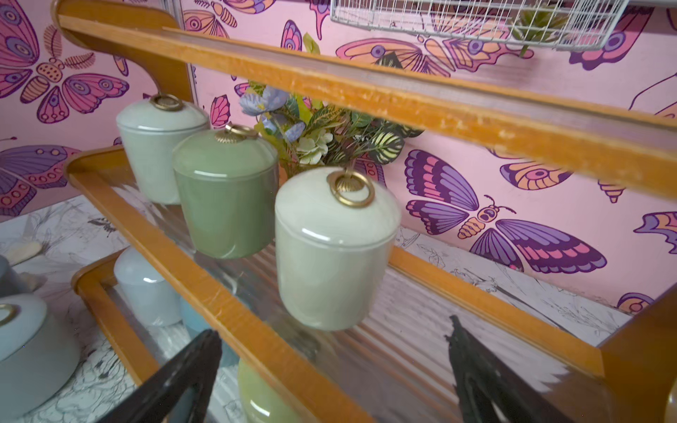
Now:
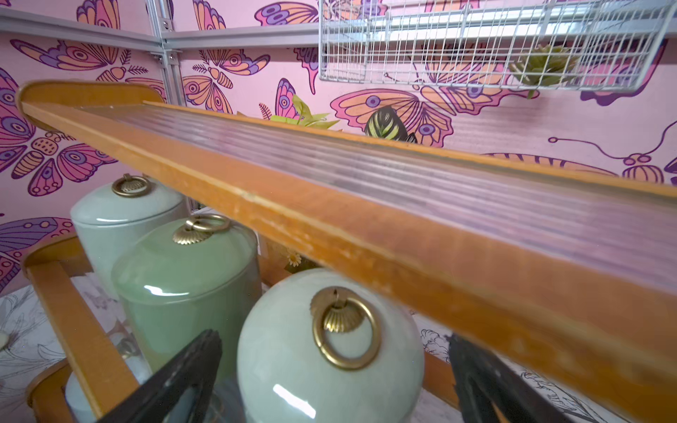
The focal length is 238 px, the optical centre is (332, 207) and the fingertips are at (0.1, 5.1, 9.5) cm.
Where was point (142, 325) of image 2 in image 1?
[192, 205]
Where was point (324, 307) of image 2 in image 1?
[337, 176]
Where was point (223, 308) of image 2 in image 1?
[253, 195]
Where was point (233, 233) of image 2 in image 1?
[258, 143]
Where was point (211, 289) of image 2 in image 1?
[248, 175]
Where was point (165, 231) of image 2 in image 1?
[204, 136]
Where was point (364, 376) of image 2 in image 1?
[362, 211]
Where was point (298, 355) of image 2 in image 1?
[319, 201]
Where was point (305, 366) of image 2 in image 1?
[325, 205]
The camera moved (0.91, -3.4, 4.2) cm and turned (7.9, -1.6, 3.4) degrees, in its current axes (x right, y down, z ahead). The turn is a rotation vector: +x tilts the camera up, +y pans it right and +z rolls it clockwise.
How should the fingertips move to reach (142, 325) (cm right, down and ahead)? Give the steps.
Match in image 1: (192, 205)
Lens distortion: small, but non-square pixels can throw off triangulation
Depth by eye ≈ 12.8 cm
Right of the camera ≈ -10.2 cm
Down from the camera ≈ 5.9 cm
From the fingertips = (right, down, depth) - fingertips = (-10.2, 5.9, 12.8) - (0.1, 5.1, 9.5) = (-10.3, 0.8, 3.3) cm
Between the fingers? no
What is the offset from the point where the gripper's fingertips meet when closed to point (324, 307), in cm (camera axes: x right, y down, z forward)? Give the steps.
Match in image 1: (337, 176)
Lens distortion: small, but non-square pixels can throw off triangulation
Depth by eye ≈ 9.2 cm
Right of the camera ≈ -0.3 cm
Down from the camera ≈ 3.6 cm
From the fingertips = (right, down, depth) - fingertips = (-0.3, 3.6, 9.2) - (0.1, 5.1, 9.5) = (-0.4, -1.5, -0.3) cm
Between the fingers? maybe
